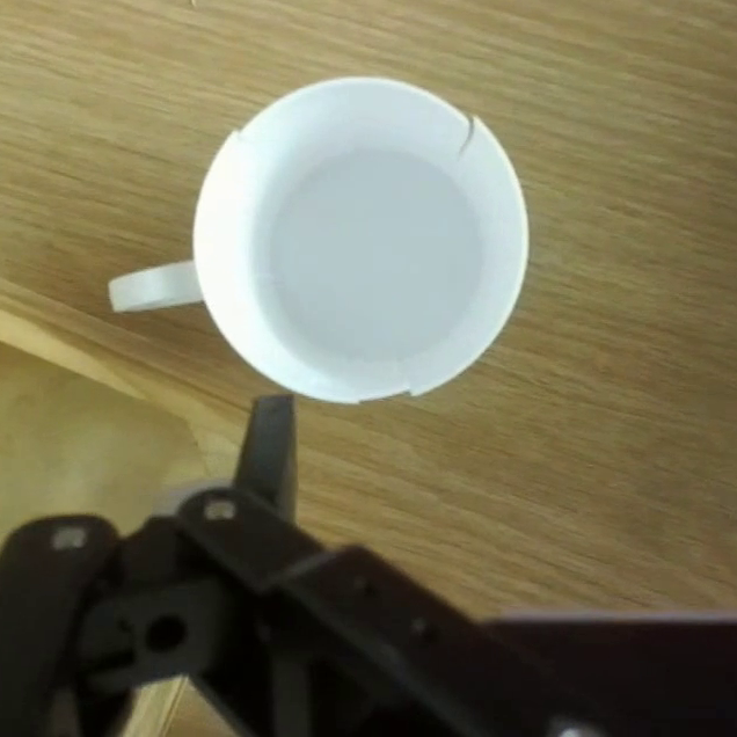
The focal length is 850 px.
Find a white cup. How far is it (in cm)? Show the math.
Position in the image: (355, 269)
Edges: (208, 172), (512, 311)
Size in the image = √((512 − 208)² + (311 − 172)²) = 334 px
True size ≈ 7.1 cm
Distance from the camera = focal length × true size ÷ size in the image = 850 × 7.1 ÷ 334 = 18.1 cm
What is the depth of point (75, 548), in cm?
10.4
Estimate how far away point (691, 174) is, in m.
0.25
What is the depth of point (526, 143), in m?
0.26
